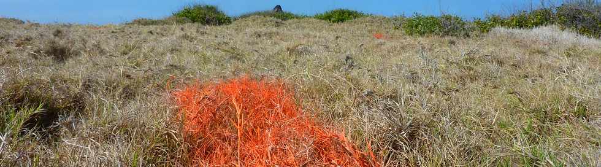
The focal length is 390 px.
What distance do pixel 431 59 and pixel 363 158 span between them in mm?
2830

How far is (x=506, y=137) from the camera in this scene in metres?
2.05

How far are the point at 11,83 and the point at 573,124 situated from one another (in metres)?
3.32

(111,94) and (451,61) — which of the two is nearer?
(111,94)

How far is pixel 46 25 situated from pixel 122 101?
28.7 ft

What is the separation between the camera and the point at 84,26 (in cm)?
1051

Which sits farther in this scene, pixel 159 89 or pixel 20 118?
pixel 159 89

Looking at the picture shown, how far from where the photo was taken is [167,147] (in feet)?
6.41

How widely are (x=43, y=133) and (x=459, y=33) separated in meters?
8.03

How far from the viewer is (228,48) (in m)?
5.89

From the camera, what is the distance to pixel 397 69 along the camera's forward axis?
379 cm

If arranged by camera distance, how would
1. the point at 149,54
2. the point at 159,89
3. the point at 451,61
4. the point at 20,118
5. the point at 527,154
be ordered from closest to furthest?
the point at 527,154 < the point at 20,118 < the point at 159,89 < the point at 451,61 < the point at 149,54

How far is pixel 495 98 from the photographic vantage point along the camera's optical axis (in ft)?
9.17

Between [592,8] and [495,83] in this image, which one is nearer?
[495,83]

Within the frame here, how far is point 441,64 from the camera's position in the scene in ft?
13.9

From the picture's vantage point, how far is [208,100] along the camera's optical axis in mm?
2484

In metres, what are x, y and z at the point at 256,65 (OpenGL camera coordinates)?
(-0.49, 0.20, -4.41)

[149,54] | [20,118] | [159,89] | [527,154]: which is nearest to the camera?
[527,154]

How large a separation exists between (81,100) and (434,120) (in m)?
2.27

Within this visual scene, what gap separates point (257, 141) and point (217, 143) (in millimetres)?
213

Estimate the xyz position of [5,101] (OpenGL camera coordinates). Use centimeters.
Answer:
(-168, -10, -224)

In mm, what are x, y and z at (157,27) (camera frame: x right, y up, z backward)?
(-3662, 1435, -10062)

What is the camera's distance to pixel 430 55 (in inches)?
195
